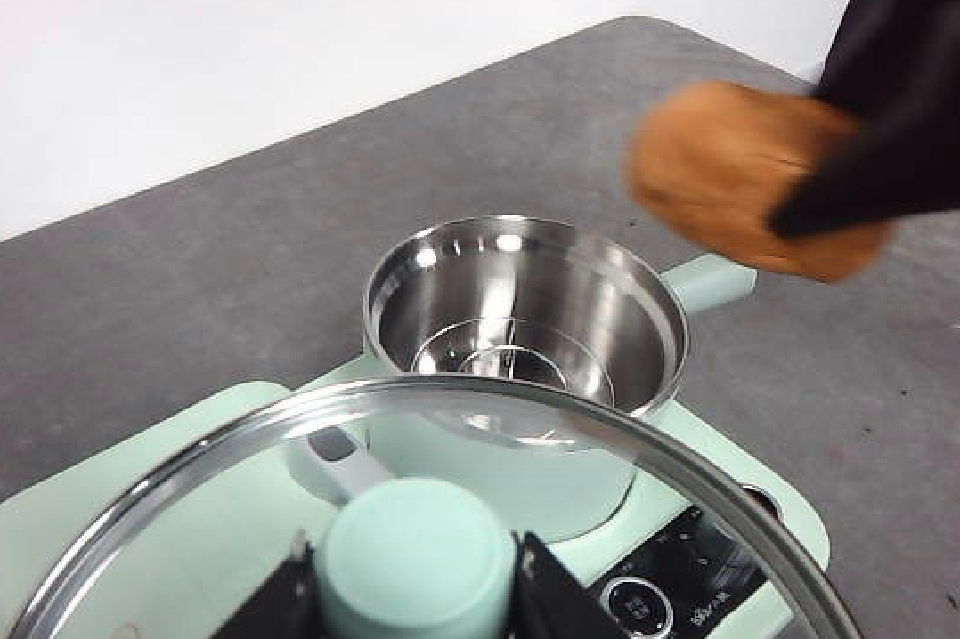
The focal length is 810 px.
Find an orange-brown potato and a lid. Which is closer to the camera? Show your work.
Orange-brown potato: at (720, 150), depth ≈ 20.4 cm
Lid: at (697, 566), depth ≈ 38.7 cm
Compare the depths: 20.4 < 38.7
Closer to the camera: orange-brown potato
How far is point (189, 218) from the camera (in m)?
0.663
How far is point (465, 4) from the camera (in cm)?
81.3
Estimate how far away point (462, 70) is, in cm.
86.4
